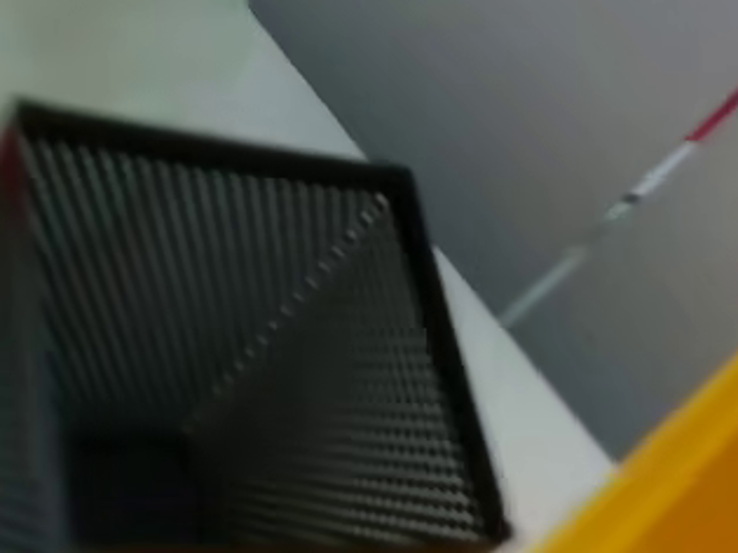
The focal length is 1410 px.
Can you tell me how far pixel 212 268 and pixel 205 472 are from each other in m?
0.07

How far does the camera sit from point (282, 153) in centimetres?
23.9

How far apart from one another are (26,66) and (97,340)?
4.29 inches

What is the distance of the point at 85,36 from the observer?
1.167 feet

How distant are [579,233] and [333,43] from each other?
103 mm

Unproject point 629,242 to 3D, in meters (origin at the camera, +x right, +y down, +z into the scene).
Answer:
(0.079, -0.010, 0.429)

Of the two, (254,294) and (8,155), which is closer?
(8,155)

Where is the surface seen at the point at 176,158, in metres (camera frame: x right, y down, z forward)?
(-0.031, -0.019, 0.232)

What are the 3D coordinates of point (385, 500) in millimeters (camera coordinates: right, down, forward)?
(3, 41, 256)

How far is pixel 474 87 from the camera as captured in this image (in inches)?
17.31

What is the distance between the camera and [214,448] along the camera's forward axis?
0.31 m

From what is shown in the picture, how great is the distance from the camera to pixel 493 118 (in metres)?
0.44

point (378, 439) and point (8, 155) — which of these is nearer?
point (8, 155)

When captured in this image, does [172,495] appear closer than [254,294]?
No

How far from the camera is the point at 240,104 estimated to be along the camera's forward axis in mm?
403

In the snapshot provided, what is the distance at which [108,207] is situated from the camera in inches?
9.46

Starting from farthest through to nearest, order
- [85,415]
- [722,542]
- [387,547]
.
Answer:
[722,542], [85,415], [387,547]

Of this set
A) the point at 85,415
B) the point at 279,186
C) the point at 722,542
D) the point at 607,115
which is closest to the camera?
the point at 279,186

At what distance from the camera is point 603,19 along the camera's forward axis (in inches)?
15.80

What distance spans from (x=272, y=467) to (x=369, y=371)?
0.04 meters

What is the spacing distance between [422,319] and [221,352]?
2.42 inches

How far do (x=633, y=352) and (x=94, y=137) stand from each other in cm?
25.8

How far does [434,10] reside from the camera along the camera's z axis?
0.44 meters
